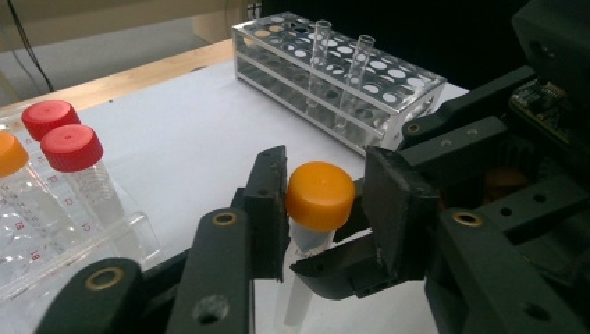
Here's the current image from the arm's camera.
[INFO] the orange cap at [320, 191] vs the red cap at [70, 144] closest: The orange cap.
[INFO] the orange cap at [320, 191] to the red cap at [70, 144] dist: 11 cm.
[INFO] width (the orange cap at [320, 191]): 2 cm.
